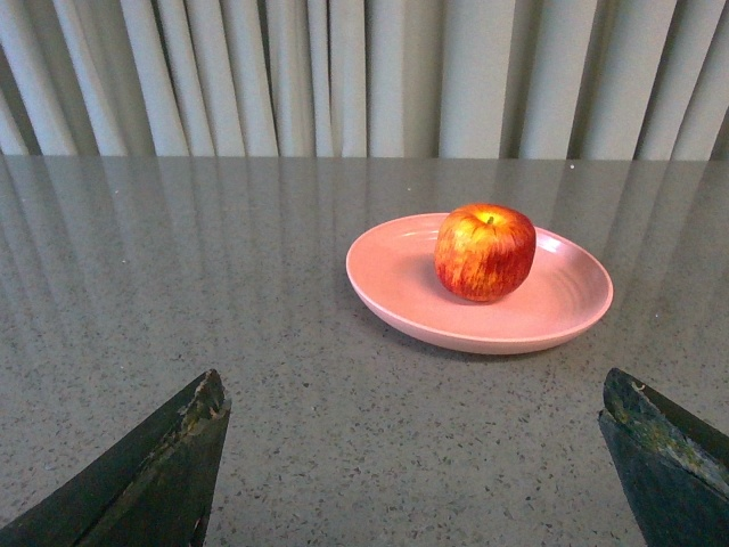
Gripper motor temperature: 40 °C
<question>From this vantage point, how far off is the plate at x=393, y=274?</question>
<answer>Depth: 0.368m.</answer>
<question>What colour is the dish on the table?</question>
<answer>Pink.</answer>
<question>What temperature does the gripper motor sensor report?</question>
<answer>40 °C.</answer>
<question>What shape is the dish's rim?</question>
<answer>The dish's rim is round.</answer>
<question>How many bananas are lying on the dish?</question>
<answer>None, it holds an apple.</answer>
